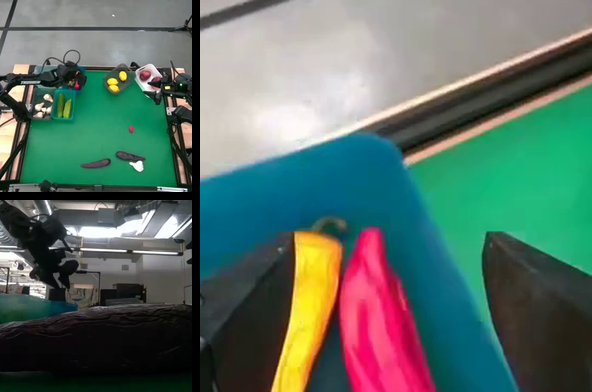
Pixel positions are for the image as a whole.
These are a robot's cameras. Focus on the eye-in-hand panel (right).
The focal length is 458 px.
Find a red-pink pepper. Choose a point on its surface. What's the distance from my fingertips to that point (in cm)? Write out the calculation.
Where the fingertips would meet: pixel (392, 253), depth ≈ 11.0 cm
Red-pink pepper: pixel (379, 325), depth ≈ 18.4 cm
Ahead = object depth - fingertip depth = 18.4 - 11.0 = 7.4 cm
Right of the fingertips ≈ 0.2 cm
Down from the fingertips ≈ 4.2 cm
Distance = sqrt(ahead^2 + right^2 + down^2) = sqrt(7.4^2 + 0.2^2 + 4.2^2) = 8.5 cm
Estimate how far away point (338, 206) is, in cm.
22.6
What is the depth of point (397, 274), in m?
0.20
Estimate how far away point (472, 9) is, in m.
1.46
